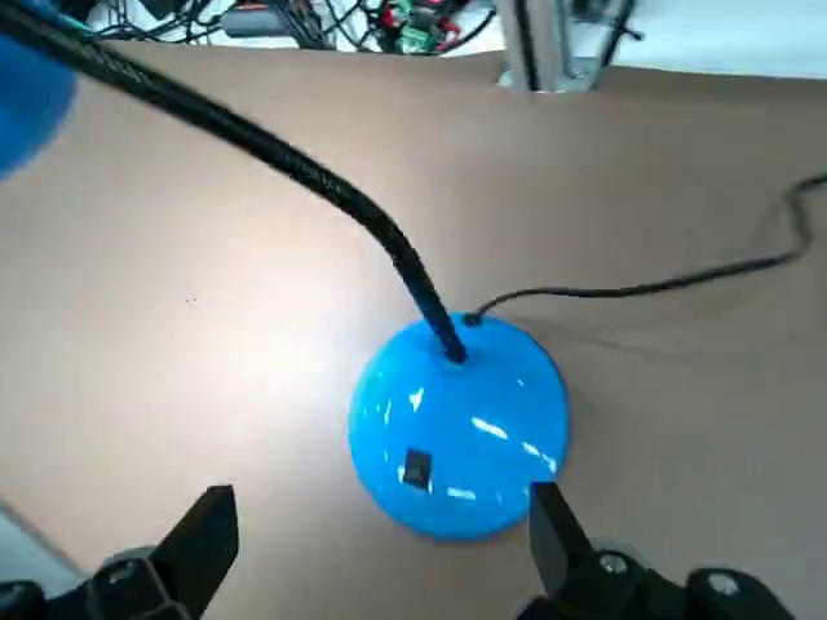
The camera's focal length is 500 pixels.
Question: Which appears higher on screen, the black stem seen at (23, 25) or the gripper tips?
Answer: the black stem seen at (23, 25)

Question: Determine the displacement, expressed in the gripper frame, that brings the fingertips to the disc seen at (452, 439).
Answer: right by 3 cm, down by 4 cm, forward by 13 cm

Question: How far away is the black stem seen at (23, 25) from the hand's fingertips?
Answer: roughly 15 cm

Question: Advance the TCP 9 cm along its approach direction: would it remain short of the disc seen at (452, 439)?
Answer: yes

